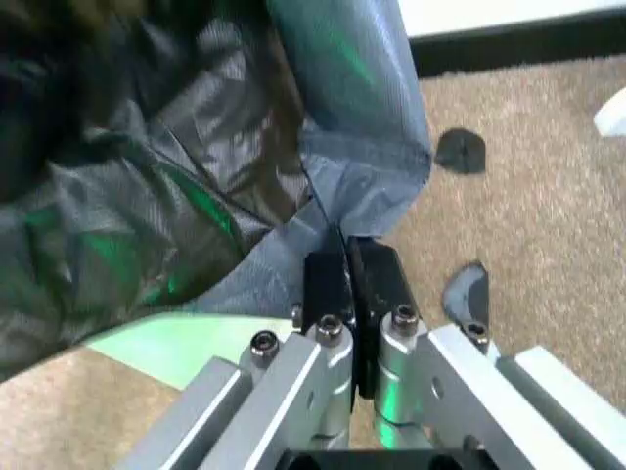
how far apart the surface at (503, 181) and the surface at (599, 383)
approx. 18.8 centimeters
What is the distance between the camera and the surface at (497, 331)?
approx. 32.8 centimeters
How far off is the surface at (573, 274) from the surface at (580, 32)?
approx. 25.5 centimeters
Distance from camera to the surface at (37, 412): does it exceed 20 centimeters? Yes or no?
yes
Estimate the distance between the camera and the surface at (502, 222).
approx. 38.0 centimeters
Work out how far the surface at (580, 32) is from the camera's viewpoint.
approx. 41.9 centimeters
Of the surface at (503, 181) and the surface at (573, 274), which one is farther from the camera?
the surface at (503, 181)
